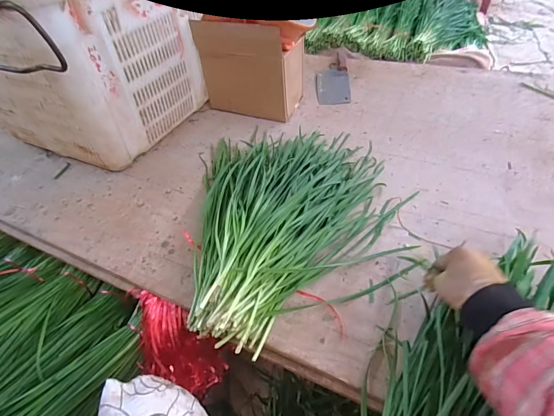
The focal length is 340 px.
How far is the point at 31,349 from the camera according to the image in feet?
1.741

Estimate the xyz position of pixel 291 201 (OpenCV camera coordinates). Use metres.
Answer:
(0.024, -0.010, 0.557)

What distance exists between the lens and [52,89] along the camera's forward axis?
1.939 feet

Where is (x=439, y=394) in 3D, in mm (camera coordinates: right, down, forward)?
(173, 199, 358)

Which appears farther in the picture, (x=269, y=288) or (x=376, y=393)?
(x=269, y=288)

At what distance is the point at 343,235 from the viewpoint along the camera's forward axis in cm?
57.0

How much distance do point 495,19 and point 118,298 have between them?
246.4 centimetres

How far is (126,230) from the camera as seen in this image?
625 millimetres

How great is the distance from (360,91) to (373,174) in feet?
1.091

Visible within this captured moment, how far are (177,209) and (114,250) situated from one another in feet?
0.431

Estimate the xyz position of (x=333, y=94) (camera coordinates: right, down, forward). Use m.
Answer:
(0.151, -0.302, 0.895)

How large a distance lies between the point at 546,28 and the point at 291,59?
6.506ft

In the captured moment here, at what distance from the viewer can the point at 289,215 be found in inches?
20.97

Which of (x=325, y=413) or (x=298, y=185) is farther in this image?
(x=325, y=413)

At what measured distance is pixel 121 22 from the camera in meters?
0.608

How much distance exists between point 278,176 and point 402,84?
511mm

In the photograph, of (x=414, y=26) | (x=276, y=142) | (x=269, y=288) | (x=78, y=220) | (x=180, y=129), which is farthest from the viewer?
(x=414, y=26)

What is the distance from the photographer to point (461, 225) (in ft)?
1.833

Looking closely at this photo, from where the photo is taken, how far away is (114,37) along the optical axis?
0.608 metres

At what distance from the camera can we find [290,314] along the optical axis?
48.5 centimetres

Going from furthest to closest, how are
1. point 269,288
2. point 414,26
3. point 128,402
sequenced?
1. point 414,26
2. point 269,288
3. point 128,402

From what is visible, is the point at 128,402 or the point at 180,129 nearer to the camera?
the point at 128,402

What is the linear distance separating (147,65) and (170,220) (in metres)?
0.329
